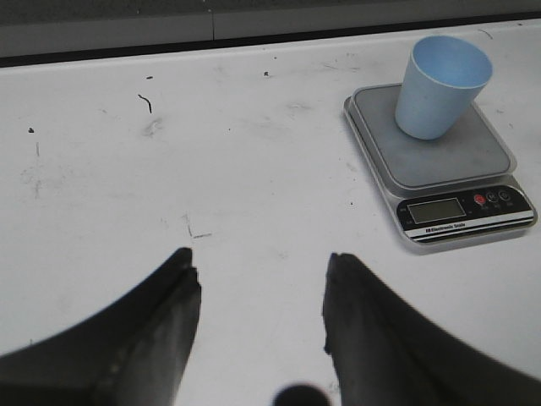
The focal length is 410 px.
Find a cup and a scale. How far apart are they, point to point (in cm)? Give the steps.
Cup: at (448, 71), depth ~ 41.5 cm
Scale: at (451, 194), depth ~ 41.9 cm
Difference in the image plane ~ 12.2 cm
Depth difference = 41.9 - 41.5 = 0.4 cm
Distance = sqrt(difference in the image plane**2 + depth difference**2) = sqrt(12.2**2 + 0.4**2) = 12.2 cm
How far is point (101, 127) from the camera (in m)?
0.463
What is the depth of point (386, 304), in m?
0.091
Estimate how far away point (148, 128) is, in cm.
46.9
